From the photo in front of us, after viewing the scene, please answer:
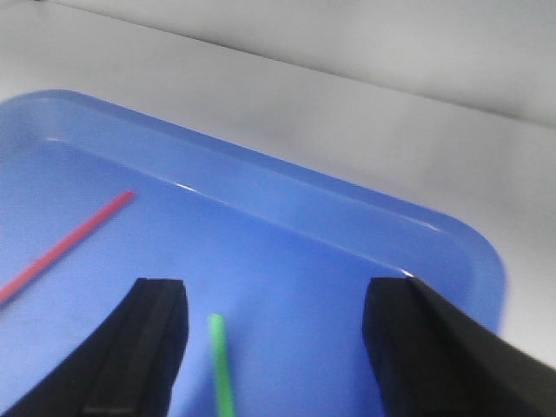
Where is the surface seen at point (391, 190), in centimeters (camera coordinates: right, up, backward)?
(7.6, 0.2, -28.4)

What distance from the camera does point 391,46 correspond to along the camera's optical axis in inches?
14.89

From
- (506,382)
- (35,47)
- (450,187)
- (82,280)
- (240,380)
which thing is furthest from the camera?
(35,47)

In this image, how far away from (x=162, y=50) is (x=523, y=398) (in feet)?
1.472

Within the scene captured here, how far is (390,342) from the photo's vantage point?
0.092 meters

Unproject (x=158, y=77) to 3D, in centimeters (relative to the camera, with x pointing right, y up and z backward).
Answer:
(-10.8, 10.7, -40.4)

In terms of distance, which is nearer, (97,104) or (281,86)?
(97,104)

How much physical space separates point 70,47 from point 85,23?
68mm

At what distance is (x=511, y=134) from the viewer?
1.109 feet

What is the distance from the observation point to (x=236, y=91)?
38.4 centimetres

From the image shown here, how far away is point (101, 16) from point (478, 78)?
422 mm

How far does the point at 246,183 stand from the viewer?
259mm

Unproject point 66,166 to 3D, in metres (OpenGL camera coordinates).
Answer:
(-0.140, 0.018, -0.294)

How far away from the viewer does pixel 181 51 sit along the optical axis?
0.448 meters

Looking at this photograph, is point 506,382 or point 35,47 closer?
point 506,382

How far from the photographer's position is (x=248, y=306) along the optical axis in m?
0.215

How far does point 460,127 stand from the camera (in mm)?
344

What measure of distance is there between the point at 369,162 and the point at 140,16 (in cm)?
34.3

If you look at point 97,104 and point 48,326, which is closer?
point 48,326

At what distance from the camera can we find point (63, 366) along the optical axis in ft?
0.284

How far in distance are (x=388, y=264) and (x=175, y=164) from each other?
0.475 feet

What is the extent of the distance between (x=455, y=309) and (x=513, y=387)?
0.027 metres

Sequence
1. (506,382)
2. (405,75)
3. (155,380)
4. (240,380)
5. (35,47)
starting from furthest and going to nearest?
(35,47) → (405,75) → (240,380) → (155,380) → (506,382)
